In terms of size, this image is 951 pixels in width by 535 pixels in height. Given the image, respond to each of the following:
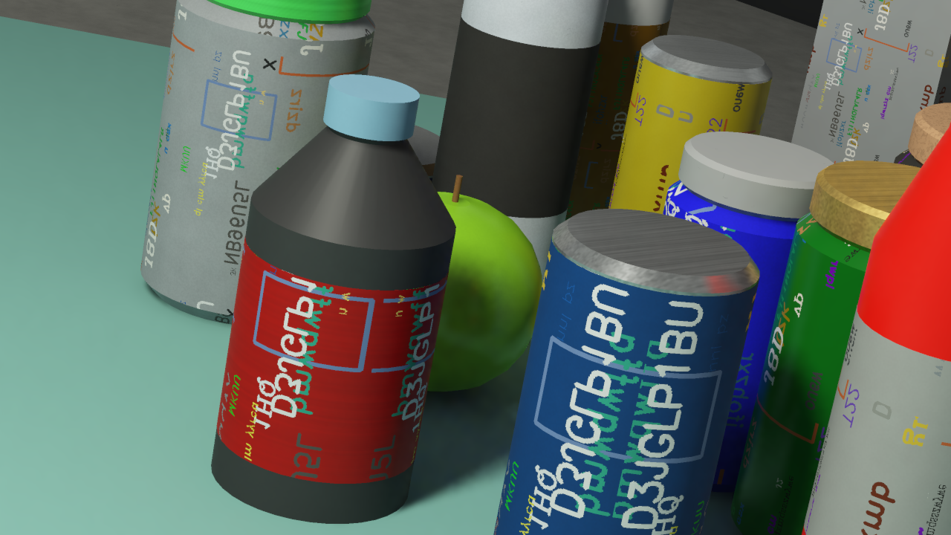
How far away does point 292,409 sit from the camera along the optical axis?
0.78m

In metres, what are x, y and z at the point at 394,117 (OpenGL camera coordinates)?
(-0.026, 0.049, -0.771)

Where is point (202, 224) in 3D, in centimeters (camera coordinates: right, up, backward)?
(-10.6, 1.7, -93.2)

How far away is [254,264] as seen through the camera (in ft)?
2.57

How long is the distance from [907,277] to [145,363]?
316mm

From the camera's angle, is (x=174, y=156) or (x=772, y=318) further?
(x=174, y=156)

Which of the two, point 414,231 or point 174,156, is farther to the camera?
point 174,156

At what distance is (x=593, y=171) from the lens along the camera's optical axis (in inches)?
42.21

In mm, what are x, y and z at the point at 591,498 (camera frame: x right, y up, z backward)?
(36, -72, -741)

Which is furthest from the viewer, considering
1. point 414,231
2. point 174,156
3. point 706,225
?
point 174,156

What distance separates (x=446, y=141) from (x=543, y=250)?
6.3 centimetres

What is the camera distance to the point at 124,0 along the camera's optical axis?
389.4 cm

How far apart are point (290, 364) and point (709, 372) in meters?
0.14

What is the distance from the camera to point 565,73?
0.99 metres

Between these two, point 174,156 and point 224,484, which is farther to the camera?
point 174,156

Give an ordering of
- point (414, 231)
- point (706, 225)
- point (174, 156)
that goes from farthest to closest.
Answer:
point (174, 156), point (706, 225), point (414, 231)

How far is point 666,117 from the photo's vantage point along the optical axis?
3.053 ft

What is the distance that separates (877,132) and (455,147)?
0.18m

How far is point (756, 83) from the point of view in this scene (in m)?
0.93

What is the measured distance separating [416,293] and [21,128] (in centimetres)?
41.4

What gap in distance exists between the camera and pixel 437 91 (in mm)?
3703

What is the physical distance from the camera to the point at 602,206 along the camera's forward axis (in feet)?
3.55

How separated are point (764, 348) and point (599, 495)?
0.14 metres
